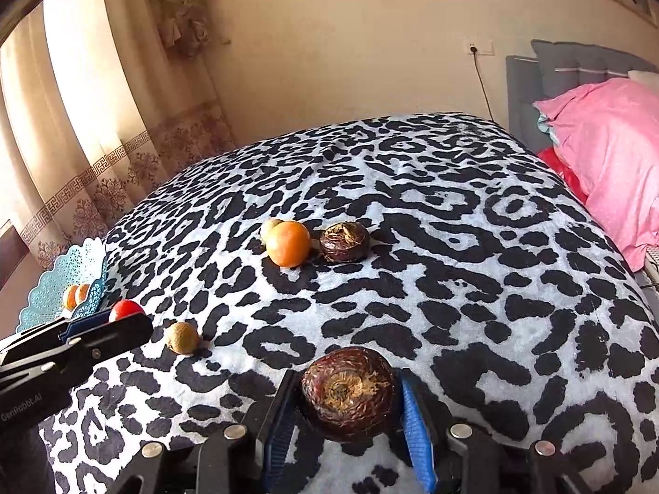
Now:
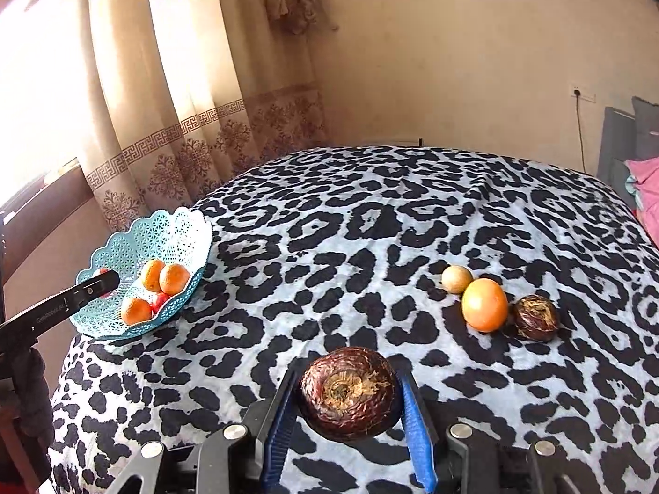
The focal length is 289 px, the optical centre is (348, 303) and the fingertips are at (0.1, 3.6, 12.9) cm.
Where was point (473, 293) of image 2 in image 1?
[271, 235]
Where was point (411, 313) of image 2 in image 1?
[237, 270]
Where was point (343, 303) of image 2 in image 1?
[191, 277]
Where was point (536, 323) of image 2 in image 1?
[335, 245]
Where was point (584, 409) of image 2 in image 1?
[403, 314]
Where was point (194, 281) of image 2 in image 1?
[93, 291]
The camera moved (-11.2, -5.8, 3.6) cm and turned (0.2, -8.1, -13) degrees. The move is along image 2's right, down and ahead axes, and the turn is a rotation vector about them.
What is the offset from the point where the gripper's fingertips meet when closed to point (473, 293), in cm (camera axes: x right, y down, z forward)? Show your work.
Match in image 1: (271, 235)
Lens distortion: too large to triangulate
Depth by eye ≈ 20.5 cm
Right of the camera ≈ 9.5 cm
Down from the camera ≈ -0.8 cm
From the fingertips = (right, down, depth) - fingertips = (9.5, -0.8, 20.5) - (0.1, 3.6, 12.9) = (9.4, -4.4, 7.6) cm
Would closing now pinch that exact spot? no
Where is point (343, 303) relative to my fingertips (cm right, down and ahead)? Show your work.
Match in image 1: (191, 277)
Lens distortion: too large to triangulate
Depth by eye ≈ 25.7 cm
Right of the camera = (x - centre x) × depth / focal length = (343 - 348) × 25.7 / 289 = -0.4 cm
Down from the camera = (y - centre y) × depth / focal length = (303 - 303) × 25.7 / 289 = 0.0 cm
From the fingertips = (right, down, depth) - fingertips = (-0.4, 0.0, 25.7) - (0.1, 3.6, 12.9) = (-0.5, -3.6, 12.8) cm
Would closing now pinch that exact spot? no
